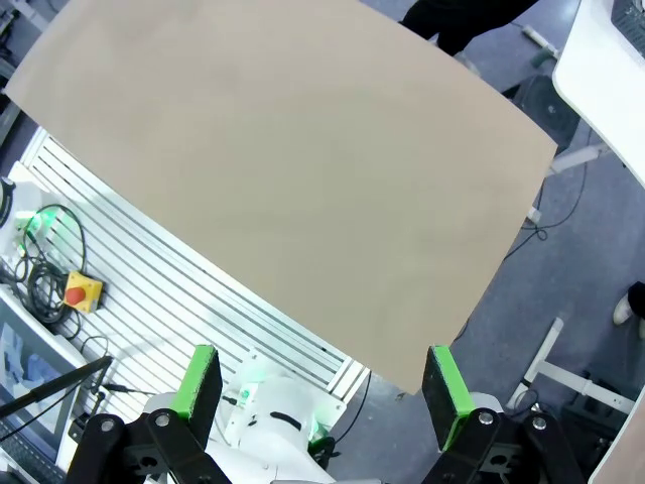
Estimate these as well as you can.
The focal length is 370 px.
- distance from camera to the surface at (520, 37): 62.8 in
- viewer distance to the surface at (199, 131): 24.4 in
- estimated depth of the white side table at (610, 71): 26.4 in
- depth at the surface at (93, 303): 27.3 in
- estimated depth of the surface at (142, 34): 24.4 in
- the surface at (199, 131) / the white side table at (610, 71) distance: 40.5 in
